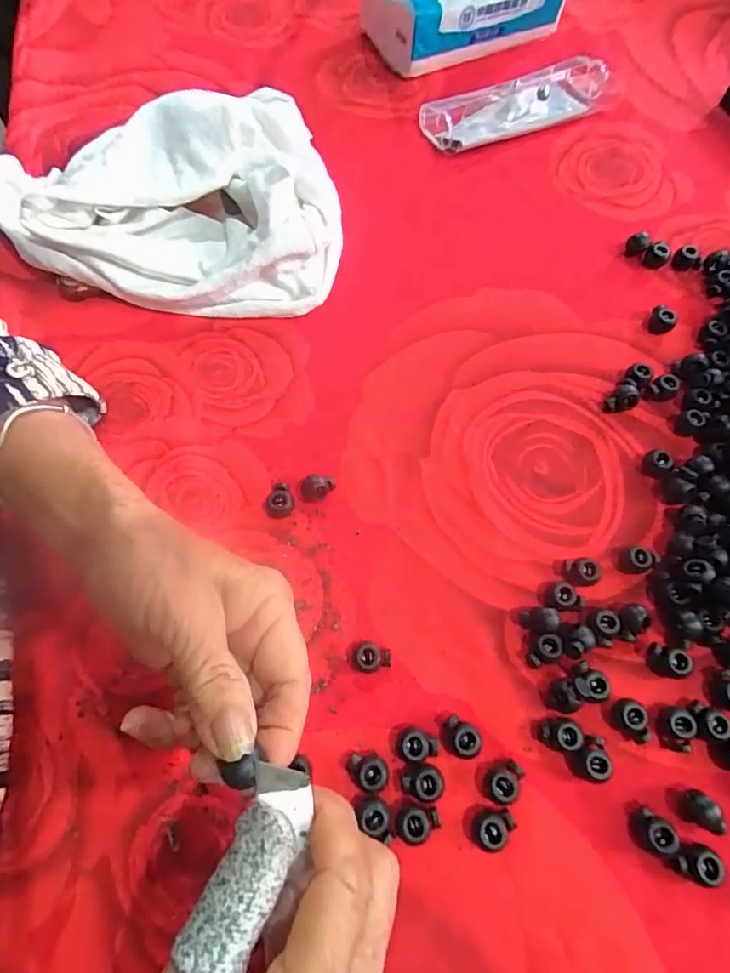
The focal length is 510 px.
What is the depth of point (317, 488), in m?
0.285
